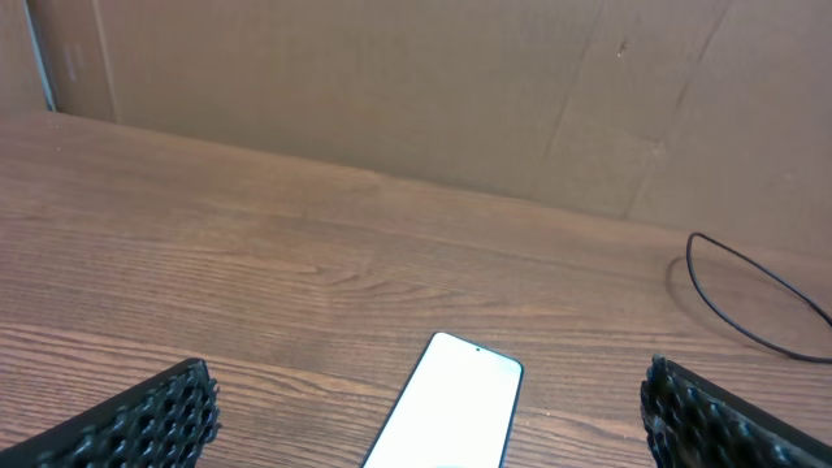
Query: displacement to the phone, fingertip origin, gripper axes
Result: Right 19 millimetres, down 155 millimetres and forward 114 millimetres
